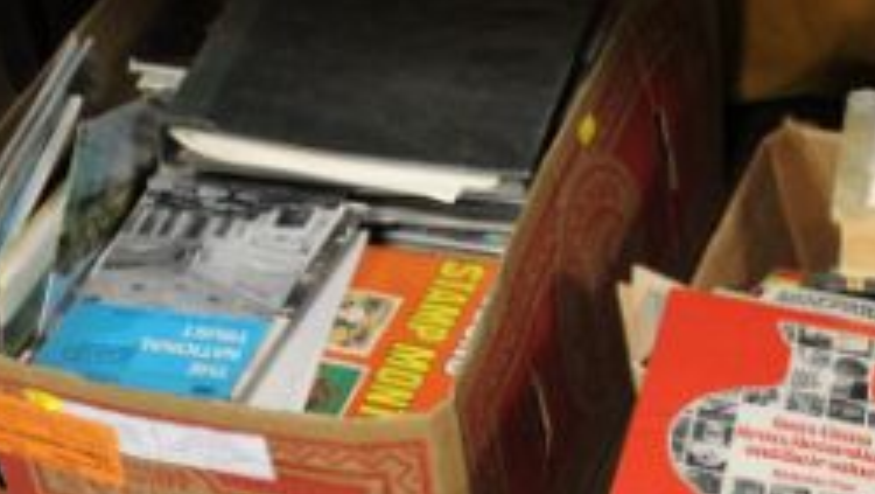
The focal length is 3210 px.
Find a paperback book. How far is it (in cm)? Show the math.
Pixel: (201, 285)
Endpoints: (47, 366), (344, 201)
Size in the image = √((344 − 47)² + (366 − 201)²) = 340 px
Physical size ≈ 21.6 cm
Distance = focal length × physical size / size in the image = 3210 × 21.6 / 340 = 203.9 cm
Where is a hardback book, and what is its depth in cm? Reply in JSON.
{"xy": [393, 50], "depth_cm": 211.2}
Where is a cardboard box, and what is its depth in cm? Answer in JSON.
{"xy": [323, 471], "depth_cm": 191.2}
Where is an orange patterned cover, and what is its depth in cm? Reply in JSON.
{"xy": [813, 443], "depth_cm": 184.1}
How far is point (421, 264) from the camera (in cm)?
208.6
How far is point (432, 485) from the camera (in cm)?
190.7
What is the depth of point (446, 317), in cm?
204.5
